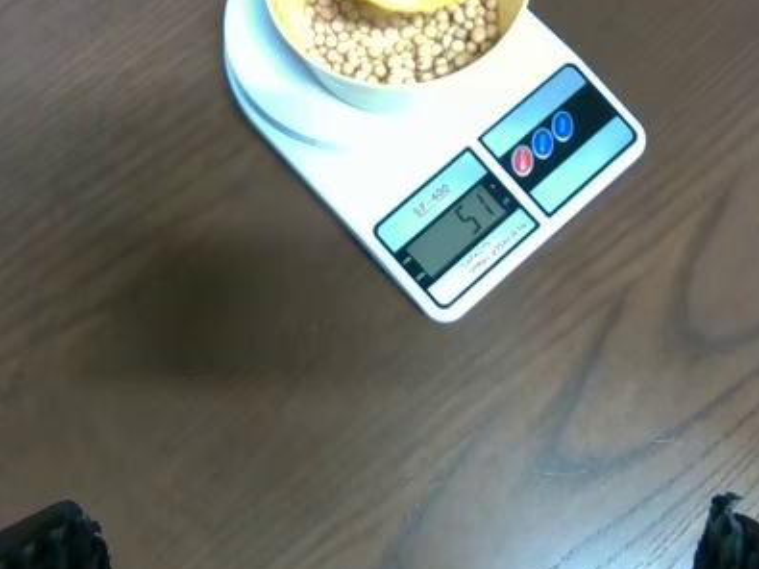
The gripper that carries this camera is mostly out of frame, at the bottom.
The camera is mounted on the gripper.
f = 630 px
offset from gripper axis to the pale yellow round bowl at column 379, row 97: left by 0.4 inches; up by 1.6 inches
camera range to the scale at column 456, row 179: 12.6 inches
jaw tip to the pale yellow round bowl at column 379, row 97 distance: 9.5 inches
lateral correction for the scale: right by 1.1 inches
